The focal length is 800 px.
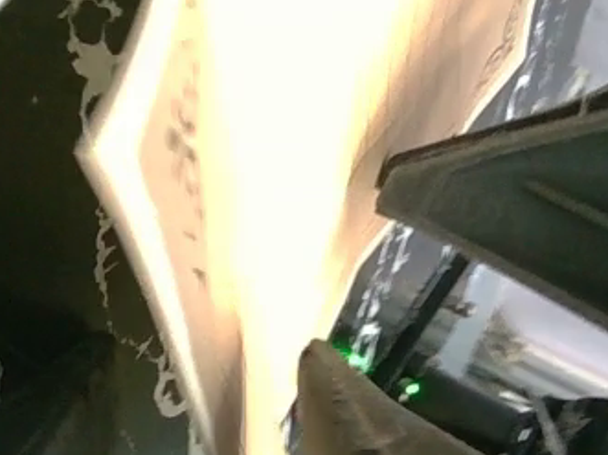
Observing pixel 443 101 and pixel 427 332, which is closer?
pixel 443 101

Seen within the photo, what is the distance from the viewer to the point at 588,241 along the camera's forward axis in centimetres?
21.1

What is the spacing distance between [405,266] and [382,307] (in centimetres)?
2.1

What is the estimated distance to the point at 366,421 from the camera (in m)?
0.100

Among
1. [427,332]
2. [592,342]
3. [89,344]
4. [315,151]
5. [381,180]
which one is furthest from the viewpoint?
[592,342]

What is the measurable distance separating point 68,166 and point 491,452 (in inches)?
12.87

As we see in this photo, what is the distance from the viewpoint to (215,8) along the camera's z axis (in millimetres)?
134

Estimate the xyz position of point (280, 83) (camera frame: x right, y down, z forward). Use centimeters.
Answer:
(-0.5, -3.0, 16.7)

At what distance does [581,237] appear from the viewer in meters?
0.211

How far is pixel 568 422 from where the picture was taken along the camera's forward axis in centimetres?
38.0

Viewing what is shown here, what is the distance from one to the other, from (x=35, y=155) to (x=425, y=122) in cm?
18.6

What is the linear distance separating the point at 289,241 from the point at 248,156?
0.154ft

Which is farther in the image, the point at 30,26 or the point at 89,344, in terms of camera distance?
the point at 89,344

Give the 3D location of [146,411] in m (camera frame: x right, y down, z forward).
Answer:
(-0.036, 0.042, 0.178)

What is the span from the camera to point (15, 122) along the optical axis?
10.6 cm

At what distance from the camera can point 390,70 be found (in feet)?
0.742

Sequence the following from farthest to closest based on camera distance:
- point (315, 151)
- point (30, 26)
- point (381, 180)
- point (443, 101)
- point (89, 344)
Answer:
point (443, 101), point (381, 180), point (315, 151), point (89, 344), point (30, 26)

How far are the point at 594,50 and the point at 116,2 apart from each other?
1.599ft

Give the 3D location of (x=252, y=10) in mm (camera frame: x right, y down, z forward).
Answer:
(-10, -39, 145)

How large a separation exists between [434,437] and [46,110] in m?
0.068

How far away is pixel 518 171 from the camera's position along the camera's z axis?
0.212m

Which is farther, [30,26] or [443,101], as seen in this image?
[443,101]

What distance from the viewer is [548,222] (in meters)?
0.212
